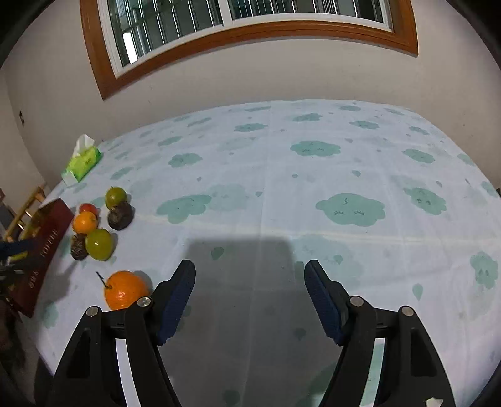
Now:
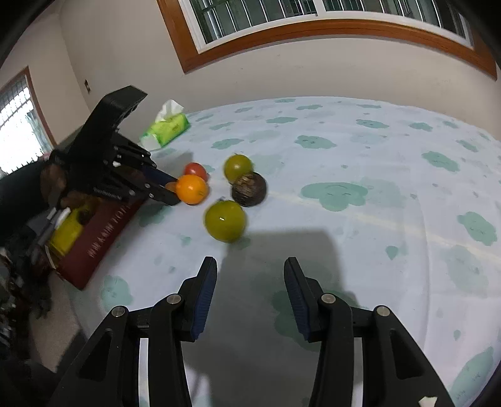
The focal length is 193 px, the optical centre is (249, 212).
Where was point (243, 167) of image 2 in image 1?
[117, 197]
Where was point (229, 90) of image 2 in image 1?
[142, 113]
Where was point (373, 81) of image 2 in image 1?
[274, 81]
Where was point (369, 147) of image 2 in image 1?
[232, 154]
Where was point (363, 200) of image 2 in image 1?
[204, 209]
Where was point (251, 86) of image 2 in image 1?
[161, 106]
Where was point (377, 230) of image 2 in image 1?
[208, 234]
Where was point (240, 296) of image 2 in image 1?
hidden
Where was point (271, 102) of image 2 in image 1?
[170, 122]
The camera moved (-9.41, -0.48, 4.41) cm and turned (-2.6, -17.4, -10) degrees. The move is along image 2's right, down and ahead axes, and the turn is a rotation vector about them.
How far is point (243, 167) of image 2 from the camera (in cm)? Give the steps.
Same point in image 1: (117, 197)
Lens distortion: too large to triangulate
Depth by eye: about 21.5 cm
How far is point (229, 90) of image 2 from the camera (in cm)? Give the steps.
Same point in image 1: (142, 113)
Lens distortion: too large to triangulate
Depth by eye: about 80.7 cm
